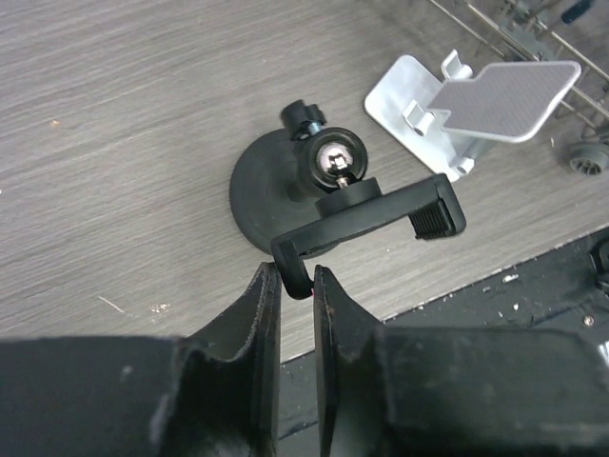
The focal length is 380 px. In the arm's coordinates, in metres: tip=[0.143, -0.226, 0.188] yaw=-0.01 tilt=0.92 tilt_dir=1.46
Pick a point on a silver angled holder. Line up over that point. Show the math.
Silver angled holder: at (449, 121)
Spot straight below the gripper: (297, 276)
Error right in the image ≈ 0.122 m
Error up in the image ≈ 0.101 m
Image right, in the arm's axes = (cos(yaw), sin(yaw)) = (cos(-0.01), sin(-0.01)) = (1.000, -0.010)
Image up, in the arm's axes = (-sin(yaw), cos(yaw)) = (0.010, 1.000)
Move = error right · image right + error up · image up = 0.122 · (1.000, -0.010) + 0.101 · (0.010, 1.000) = (0.123, 0.100) m
New position = tip + move = (0.143, -0.226) + (0.123, 0.100) = (0.266, -0.126) m
Distance to move = √(0.123² + 0.100²) = 0.159 m
Lined up already (within 0.02 m)? 0.159 ≥ 0.02, so no
